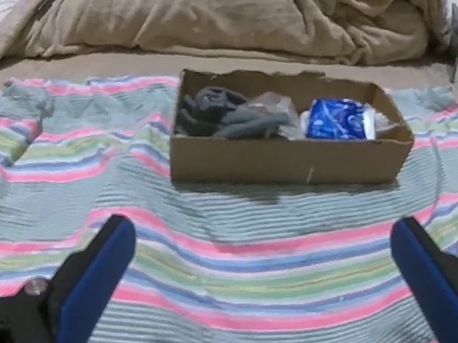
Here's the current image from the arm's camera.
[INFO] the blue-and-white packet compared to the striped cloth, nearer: striped cloth
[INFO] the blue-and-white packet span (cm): 8
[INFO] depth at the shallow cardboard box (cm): 31
